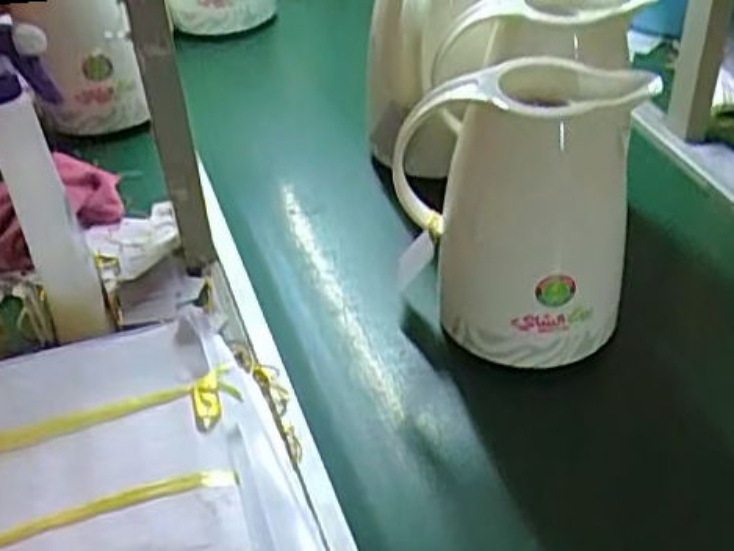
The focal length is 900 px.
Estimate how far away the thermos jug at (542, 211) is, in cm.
74.4
